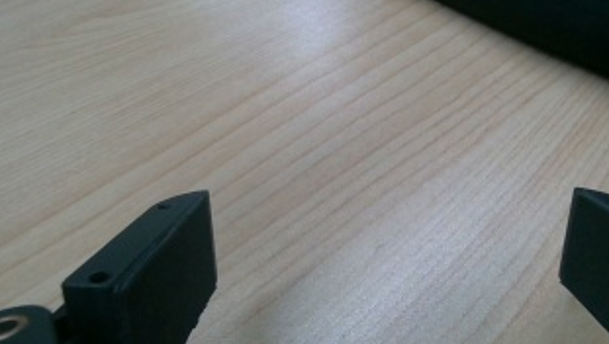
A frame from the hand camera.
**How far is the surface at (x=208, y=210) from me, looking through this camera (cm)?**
Approximately 9.3cm.

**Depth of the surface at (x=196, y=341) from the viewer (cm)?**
Approximately 11.8cm.

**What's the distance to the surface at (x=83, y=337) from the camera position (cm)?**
Approximately 6.4cm.

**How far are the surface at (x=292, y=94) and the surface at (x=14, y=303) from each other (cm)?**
Approximately 11.5cm.

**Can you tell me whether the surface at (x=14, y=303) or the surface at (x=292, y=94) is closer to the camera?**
The surface at (x=14, y=303).

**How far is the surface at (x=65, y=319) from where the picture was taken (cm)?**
Approximately 6.5cm.

